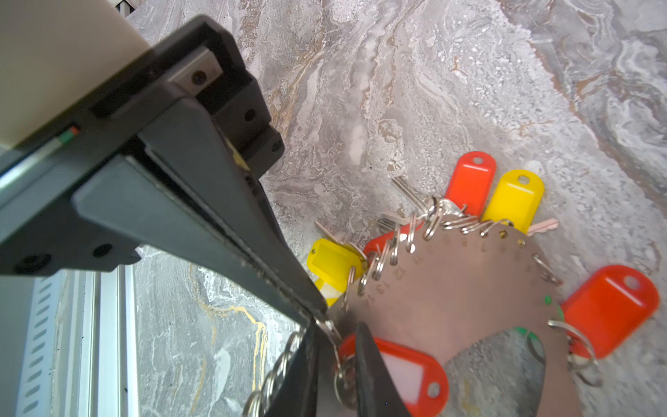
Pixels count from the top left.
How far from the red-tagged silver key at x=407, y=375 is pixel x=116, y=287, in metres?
Best guess: 0.259 m.
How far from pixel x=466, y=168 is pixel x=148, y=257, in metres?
Best guess: 0.269 m.
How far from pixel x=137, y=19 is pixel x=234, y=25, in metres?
Best guess: 0.234 m.
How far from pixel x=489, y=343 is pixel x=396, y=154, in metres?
Best guess: 0.119 m.
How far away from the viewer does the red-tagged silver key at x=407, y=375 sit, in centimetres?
That's 9.0 cm.
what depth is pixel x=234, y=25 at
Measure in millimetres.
Roughly 292 mm.
